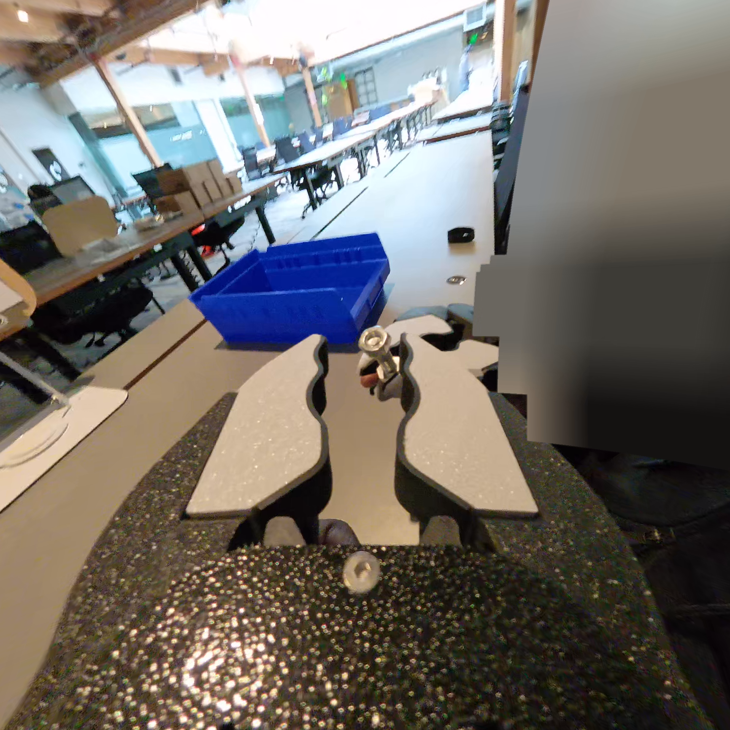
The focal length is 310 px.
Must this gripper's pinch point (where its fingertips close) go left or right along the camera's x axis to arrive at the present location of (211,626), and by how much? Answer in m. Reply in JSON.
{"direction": "left", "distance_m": 0.022}

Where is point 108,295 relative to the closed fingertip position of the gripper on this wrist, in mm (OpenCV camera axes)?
(-1714, -453, 1900)

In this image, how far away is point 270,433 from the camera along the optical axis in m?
0.080

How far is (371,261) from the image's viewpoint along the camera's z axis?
58.6 cm

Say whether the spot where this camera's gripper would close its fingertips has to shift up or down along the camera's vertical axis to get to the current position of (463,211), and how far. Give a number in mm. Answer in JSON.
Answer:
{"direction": "up", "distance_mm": 446}

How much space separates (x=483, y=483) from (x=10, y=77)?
28.649ft

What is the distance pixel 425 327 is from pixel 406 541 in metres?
0.178

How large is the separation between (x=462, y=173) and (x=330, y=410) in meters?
1.358

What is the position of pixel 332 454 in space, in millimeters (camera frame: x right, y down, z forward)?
(-36, 98, 336)

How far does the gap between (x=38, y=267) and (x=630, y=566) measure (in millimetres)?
2878

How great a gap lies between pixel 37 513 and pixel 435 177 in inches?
62.56

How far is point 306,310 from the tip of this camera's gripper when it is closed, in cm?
33.4

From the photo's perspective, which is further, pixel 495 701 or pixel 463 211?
pixel 463 211

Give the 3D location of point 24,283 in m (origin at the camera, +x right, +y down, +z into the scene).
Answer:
(-0.536, -0.129, 0.482)

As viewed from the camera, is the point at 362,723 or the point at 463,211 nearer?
the point at 362,723

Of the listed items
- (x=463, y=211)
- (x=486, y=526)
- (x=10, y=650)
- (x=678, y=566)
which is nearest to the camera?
(x=486, y=526)

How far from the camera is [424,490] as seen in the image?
69 mm

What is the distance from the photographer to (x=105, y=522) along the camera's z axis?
1.084ft

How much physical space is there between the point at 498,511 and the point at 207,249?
4.858 meters

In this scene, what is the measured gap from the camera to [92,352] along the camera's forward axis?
235.5cm

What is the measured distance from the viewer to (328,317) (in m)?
0.457

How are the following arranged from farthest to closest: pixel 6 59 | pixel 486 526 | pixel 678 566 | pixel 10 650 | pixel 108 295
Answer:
pixel 6 59
pixel 108 295
pixel 10 650
pixel 678 566
pixel 486 526

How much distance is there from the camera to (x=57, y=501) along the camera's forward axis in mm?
369

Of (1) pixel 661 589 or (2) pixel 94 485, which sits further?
(2) pixel 94 485

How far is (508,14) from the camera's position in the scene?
4044 millimetres

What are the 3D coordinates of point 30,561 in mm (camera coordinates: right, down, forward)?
(-343, 202, 315)

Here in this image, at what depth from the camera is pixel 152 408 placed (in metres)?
0.470
